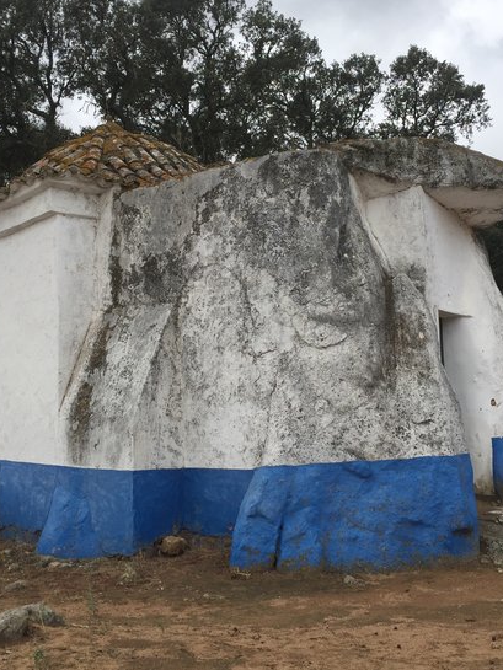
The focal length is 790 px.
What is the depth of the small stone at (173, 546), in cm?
694.9
